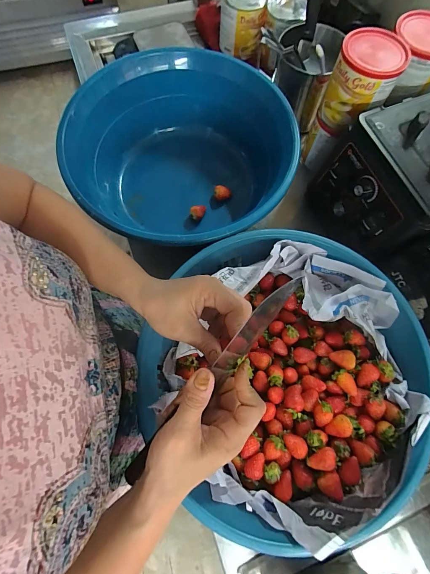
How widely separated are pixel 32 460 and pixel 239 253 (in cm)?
33.3

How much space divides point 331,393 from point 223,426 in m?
0.219

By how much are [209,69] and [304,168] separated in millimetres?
270

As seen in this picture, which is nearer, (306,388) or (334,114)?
(306,388)

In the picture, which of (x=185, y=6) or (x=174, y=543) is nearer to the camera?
(x=185, y=6)

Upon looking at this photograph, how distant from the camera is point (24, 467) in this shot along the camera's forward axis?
0.175 metres

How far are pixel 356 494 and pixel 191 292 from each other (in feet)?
1.020

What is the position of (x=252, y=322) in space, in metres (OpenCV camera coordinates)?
(0.033, 0.030, 0.254)

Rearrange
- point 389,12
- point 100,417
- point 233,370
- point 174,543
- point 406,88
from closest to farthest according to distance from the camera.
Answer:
point 100,417 < point 233,370 < point 406,88 < point 389,12 < point 174,543

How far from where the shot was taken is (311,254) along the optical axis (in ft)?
1.391

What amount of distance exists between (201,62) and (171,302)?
1.628 ft

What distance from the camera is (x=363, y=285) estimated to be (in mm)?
407

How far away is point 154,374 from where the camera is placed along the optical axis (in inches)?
15.18

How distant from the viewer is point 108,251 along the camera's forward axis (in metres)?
0.311

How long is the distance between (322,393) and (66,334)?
0.337m

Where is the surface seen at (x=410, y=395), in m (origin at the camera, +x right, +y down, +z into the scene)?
(0.252, 0.138, 0.370)

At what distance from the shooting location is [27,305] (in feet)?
0.656

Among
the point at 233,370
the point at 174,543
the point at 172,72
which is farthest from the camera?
the point at 174,543

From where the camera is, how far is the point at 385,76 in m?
0.398

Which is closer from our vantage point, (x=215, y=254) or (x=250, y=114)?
(x=215, y=254)

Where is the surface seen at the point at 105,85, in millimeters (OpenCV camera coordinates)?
(-195, -364, 515)

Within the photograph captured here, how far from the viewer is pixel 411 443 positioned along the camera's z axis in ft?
1.114

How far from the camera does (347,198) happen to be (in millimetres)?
466
